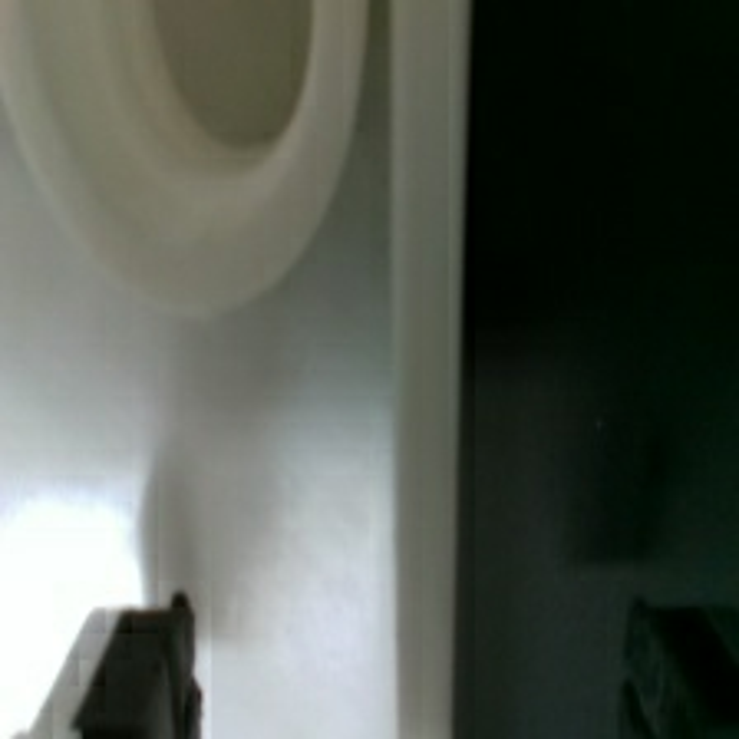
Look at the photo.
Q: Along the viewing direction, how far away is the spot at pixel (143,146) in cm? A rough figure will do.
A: 8
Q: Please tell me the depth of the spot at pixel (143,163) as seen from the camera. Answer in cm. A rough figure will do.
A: 8
